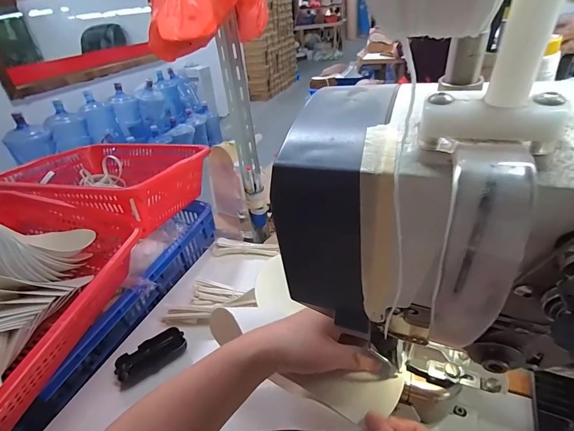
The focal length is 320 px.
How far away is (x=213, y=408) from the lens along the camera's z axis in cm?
29.3

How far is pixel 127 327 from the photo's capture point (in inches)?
24.58

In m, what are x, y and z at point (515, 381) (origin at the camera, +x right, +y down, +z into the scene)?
(0.306, 0.223, 0.443)

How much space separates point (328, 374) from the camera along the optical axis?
312 mm

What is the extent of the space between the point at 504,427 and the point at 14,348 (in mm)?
663

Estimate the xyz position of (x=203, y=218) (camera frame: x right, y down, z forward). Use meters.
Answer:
(-0.209, 0.008, 0.796)

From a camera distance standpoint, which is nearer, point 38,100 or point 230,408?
point 230,408

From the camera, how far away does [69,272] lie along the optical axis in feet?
1.917

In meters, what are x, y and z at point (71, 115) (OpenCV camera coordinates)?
(-1.386, -0.638, 2.030)

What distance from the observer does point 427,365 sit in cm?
29.6

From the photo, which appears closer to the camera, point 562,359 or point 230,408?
point 562,359

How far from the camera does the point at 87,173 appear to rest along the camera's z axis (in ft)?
2.870

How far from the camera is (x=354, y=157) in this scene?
15.5cm

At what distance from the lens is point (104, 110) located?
219.9 cm

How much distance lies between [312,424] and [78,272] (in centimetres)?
49.4

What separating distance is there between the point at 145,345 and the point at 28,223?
36.7cm

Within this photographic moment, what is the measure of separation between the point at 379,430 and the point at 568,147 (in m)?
0.249

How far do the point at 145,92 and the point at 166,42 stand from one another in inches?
88.00

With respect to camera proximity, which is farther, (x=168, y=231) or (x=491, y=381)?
(x=168, y=231)

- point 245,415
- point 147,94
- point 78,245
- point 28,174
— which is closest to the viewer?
point 245,415

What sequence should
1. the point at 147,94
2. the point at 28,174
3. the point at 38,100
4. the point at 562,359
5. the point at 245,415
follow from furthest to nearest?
1. the point at 147,94
2. the point at 38,100
3. the point at 28,174
4. the point at 245,415
5. the point at 562,359

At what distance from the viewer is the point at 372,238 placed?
0.167m

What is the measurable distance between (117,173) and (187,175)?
1.105 feet
